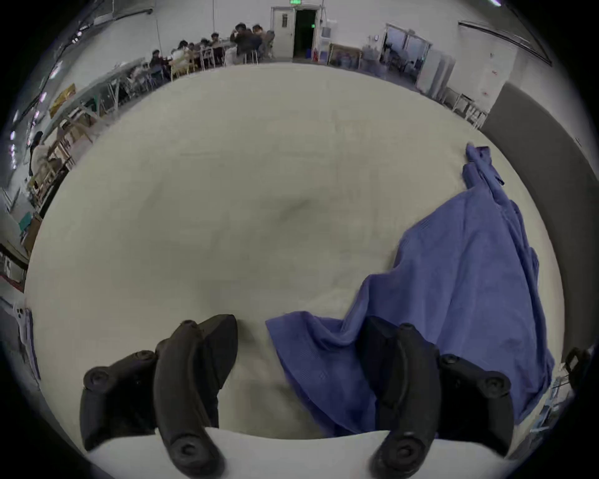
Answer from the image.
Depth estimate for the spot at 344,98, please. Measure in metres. 0.330 m from the camera.
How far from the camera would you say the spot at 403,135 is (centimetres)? 32.5 cm.
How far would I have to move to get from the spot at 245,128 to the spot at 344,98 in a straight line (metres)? About 0.250 m, straight-line.
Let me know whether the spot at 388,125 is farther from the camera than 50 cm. No
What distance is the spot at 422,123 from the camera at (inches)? 13.5 in or so.
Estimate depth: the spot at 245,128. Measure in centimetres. 29.1 cm, roughly.
